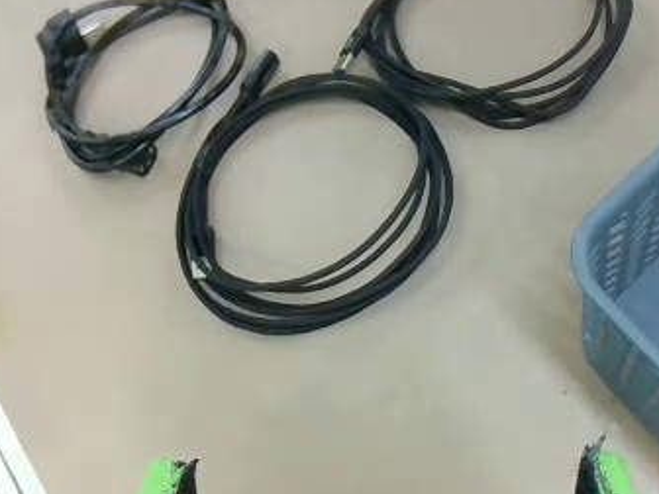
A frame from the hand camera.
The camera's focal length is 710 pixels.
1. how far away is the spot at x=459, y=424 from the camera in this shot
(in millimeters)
Approx. 357 millimeters
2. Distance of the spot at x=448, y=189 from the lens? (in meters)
Approx. 0.397 meters
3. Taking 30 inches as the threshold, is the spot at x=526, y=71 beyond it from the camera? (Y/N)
N
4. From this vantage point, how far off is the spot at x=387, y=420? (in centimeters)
Approx. 36.9 centimeters
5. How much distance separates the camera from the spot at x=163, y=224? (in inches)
Approx. 17.8 inches
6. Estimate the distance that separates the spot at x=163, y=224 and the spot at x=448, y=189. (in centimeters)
Approx. 18.4 centimeters
